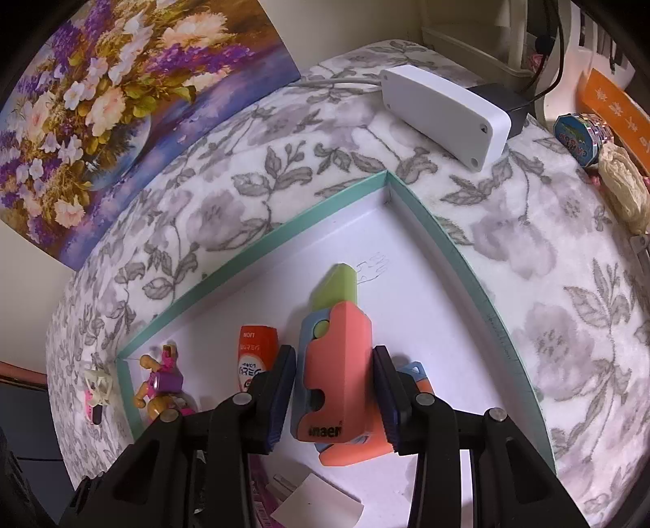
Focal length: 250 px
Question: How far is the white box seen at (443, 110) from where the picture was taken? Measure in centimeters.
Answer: 13.4 centimeters.

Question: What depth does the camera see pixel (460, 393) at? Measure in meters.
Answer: 0.120 meters.

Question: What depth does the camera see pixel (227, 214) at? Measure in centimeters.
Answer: 20.8 centimeters.

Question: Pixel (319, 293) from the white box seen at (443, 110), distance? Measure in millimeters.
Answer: 159 millimeters.

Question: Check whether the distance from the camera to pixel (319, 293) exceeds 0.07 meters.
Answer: Yes.

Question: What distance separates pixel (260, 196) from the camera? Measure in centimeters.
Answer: 20.2 centimeters.

